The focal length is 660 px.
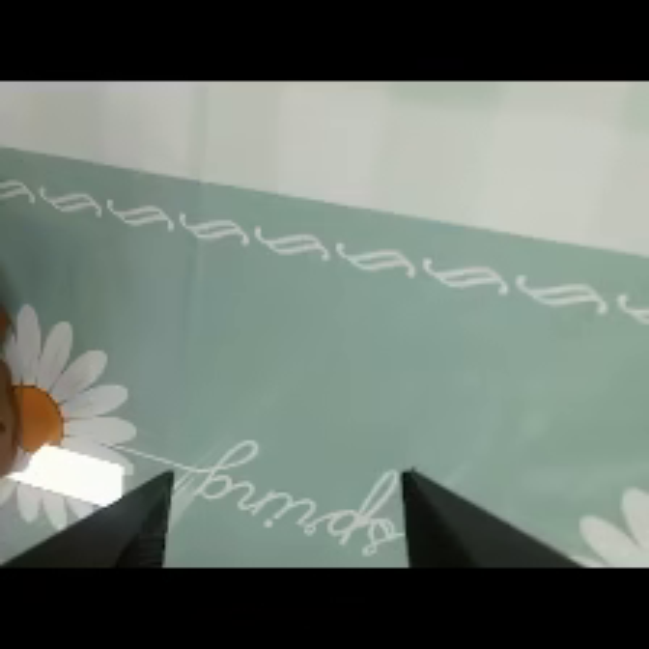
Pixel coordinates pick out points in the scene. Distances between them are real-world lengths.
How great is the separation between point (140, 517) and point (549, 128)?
0.196 meters

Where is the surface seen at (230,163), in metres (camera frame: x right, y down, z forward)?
(-0.022, -0.084, 0.282)

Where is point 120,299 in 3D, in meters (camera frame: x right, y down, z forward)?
(-0.078, -0.029, 0.319)

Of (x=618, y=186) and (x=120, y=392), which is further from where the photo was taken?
(x=120, y=392)

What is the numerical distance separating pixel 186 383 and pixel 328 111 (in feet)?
0.459

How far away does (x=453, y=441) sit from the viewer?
11.30 inches

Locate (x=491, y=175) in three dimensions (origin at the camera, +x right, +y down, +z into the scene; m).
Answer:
(0.079, -0.070, 0.252)

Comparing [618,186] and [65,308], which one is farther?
[65,308]

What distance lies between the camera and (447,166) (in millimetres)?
256

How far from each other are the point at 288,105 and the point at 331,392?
0.403 feet

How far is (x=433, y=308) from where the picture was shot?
0.896 ft

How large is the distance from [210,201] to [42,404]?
0.147 meters

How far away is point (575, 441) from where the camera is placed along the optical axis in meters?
0.271

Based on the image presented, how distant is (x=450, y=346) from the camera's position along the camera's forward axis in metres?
0.276

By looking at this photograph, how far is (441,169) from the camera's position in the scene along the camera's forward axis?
0.257 m

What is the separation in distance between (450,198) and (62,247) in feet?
0.599

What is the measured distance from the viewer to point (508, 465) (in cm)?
28.2

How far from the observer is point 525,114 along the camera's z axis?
0.795ft

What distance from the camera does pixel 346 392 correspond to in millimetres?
296

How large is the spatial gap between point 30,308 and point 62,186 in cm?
6.6
